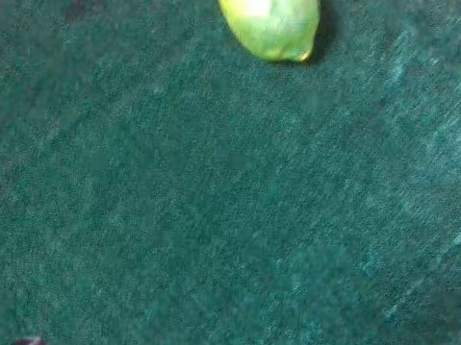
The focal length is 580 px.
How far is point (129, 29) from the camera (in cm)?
44.5
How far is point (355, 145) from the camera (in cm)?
42.4
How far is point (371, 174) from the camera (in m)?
0.42
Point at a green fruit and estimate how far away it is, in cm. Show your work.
Pixel: (271, 24)
Endpoints: (231, 31), (316, 31)
Apparent span = 316 − 231 = 85 px
Real span ≈ 6.0 cm
Depth = focal length × real span / apparent span = 580 × 6.0 / 85 = 40.9 cm
